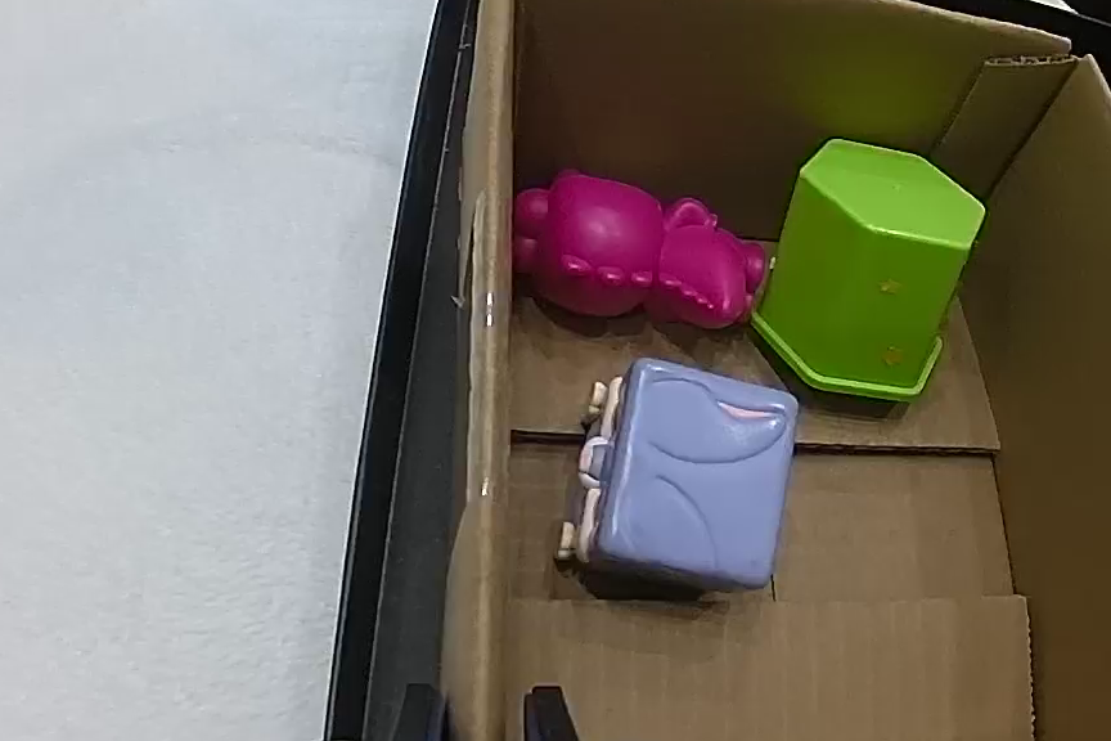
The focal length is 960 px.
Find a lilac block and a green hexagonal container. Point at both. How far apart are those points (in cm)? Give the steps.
Lilac block: pixel (686, 454), depth ≈ 19.8 cm
Green hexagonal container: pixel (878, 234), depth ≈ 20.6 cm
Gap in the image plane ≈ 7.3 cm
Depth gap = 20.6 - 19.8 = 0.8 cm
Distance = sqrt(gap in the image plane^2 + depth gap^2) = sqrt(7.3^2 + 0.8^2) = 7.3 cm
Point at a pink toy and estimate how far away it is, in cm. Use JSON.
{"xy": [599, 251], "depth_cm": 23.1}
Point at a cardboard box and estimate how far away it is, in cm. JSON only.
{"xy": [1013, 606], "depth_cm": 22.4}
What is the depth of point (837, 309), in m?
0.224
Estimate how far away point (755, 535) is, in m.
0.195
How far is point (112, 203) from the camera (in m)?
0.292
